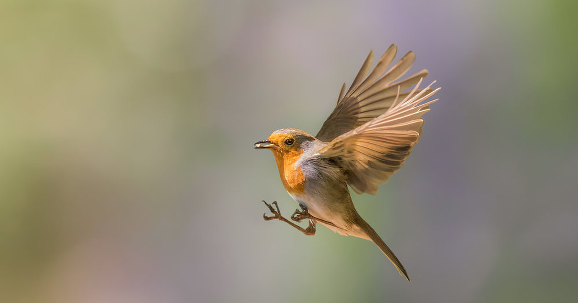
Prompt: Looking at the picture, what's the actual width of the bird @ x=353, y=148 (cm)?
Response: 13.5 centimeters.

